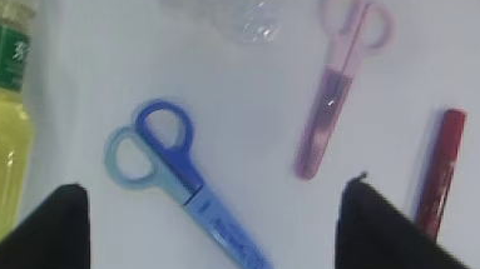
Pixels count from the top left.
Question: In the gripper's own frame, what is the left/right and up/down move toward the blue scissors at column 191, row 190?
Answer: Move 0.011 m to the left and 0.116 m down.

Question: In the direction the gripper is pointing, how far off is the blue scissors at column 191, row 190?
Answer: The blue scissors at column 191, row 190 is 0.193 m ahead.

